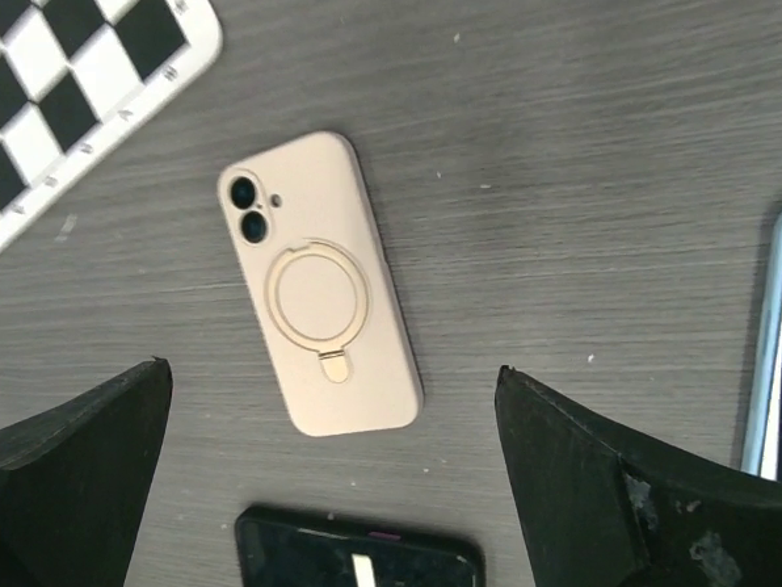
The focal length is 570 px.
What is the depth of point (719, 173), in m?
0.220
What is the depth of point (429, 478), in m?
0.304
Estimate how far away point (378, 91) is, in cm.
26.1
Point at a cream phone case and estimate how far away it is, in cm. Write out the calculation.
Location: (311, 265)
Edge pixels: (278, 147), (362, 430)
Apparent span = √((362 − 278)² + (430 − 147)²) = 295 px
Actual span ≈ 14.9 cm
Depth = focal length × actual span ÷ apparent span = 570 × 14.9 ÷ 295 = 28.8 cm
